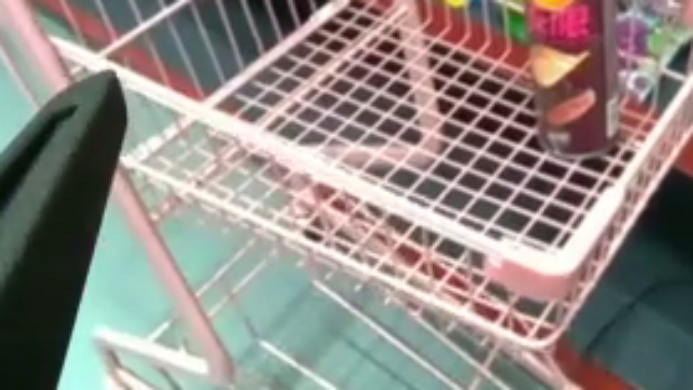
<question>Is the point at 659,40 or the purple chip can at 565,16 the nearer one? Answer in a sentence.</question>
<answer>Looking at the point at 659,40 and the purple chip can at 565,16, what sits nearer the lens is the purple chip can at 565,16.</answer>
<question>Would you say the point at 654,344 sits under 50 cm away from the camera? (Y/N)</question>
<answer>N</answer>
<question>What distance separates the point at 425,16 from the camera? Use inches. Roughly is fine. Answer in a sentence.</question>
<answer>The point at 425,16 lies at roughly 38 in from the camera.</answer>
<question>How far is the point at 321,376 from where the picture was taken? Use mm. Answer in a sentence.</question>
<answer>From the viewpoint of this photo, the point at 321,376 is 1192 mm away.</answer>
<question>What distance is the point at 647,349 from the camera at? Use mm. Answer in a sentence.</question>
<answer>From the viewpoint of this photo, the point at 647,349 is 1075 mm away.</answer>
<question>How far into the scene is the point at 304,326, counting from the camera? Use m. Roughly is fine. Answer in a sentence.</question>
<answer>In camera coordinates, the point at 304,326 has a depth of 1.25 m.</answer>
